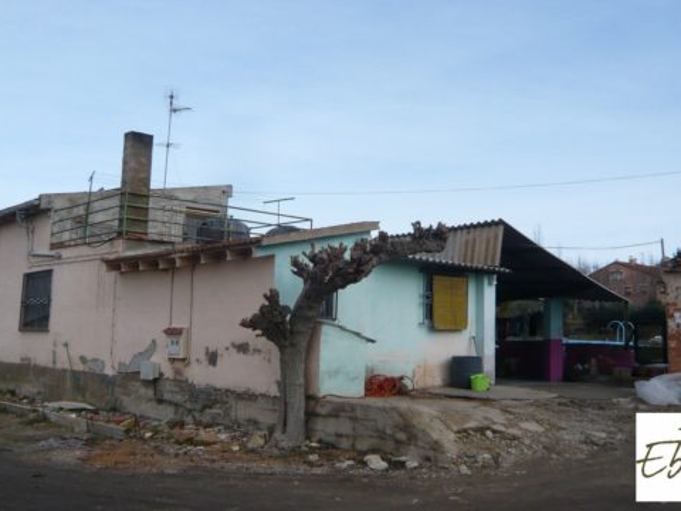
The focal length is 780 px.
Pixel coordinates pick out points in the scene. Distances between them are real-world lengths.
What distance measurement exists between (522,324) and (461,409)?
1280cm

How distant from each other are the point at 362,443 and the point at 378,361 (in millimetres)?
3323

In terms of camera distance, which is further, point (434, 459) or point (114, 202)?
point (114, 202)

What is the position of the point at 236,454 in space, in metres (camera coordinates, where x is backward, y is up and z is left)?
(-11.96, -3.06, 1.60)

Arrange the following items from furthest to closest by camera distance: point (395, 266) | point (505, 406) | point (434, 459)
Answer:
point (395, 266) → point (505, 406) → point (434, 459)

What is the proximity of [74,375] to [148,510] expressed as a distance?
1012cm

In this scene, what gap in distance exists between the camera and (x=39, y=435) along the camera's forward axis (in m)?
14.7

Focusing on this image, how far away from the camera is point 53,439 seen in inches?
545

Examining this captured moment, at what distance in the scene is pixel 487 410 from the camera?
12326 millimetres

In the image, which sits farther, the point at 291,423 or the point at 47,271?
the point at 47,271

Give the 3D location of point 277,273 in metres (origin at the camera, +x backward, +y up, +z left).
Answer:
(-12.88, -0.29, 1.04)

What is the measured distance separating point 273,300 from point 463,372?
575cm

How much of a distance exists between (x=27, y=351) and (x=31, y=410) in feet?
9.63

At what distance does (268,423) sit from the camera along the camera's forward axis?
12.8 meters

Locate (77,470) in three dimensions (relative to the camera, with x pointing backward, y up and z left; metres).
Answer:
(-10.97, -3.03, 3.71)

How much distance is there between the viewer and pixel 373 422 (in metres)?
11.5

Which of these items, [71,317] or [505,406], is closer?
[505,406]

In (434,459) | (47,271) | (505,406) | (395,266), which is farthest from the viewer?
(47,271)

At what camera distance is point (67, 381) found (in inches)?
700

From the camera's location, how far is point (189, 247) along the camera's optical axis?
46.2 feet

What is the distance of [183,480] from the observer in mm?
10107

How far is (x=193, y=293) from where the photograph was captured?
14608 mm

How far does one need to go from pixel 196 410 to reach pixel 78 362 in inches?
181
